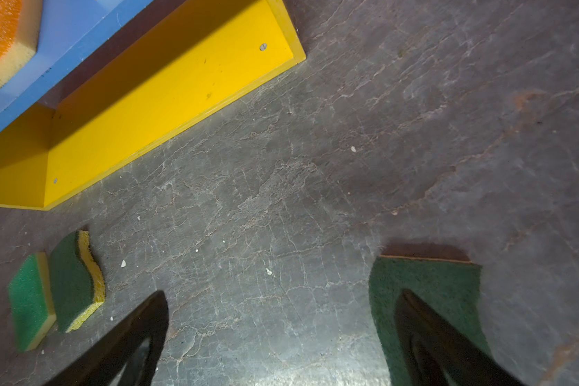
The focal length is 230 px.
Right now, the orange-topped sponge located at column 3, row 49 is 0.31 metres from the gripper tips.
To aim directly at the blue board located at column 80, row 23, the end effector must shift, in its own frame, up.
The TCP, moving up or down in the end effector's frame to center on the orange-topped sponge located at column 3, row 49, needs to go 0.09 metres up.
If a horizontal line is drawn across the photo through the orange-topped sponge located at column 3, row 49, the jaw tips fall below it.
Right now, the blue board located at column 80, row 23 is 0.25 metres from the gripper tips.
